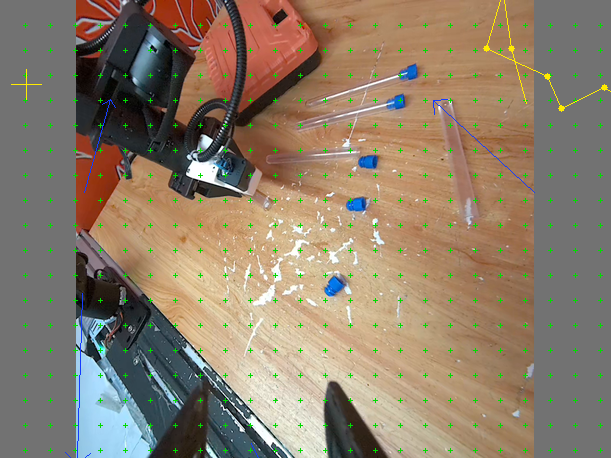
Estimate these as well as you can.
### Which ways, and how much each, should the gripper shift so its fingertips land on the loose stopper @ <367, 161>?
12.4 cm to the right; 1.5 cm up; 29.4 cm forward

